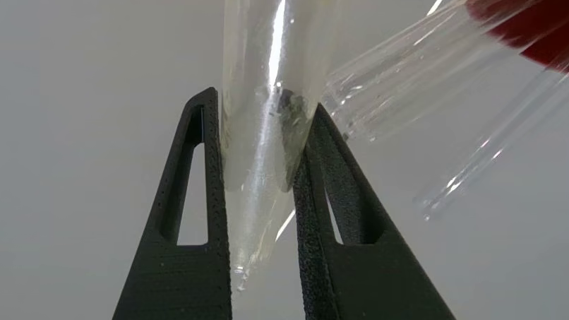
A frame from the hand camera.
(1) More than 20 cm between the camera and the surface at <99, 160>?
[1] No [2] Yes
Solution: 2
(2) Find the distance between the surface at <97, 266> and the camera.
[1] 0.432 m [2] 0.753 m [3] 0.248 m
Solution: 1
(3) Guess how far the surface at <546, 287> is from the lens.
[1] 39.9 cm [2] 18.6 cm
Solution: 1
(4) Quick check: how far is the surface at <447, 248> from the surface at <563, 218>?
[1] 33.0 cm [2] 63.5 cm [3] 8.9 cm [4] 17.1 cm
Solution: 3
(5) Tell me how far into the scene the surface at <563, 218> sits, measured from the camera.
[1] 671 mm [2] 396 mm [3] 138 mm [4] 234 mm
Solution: 2
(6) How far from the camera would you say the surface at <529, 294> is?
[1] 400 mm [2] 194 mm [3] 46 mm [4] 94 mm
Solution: 1
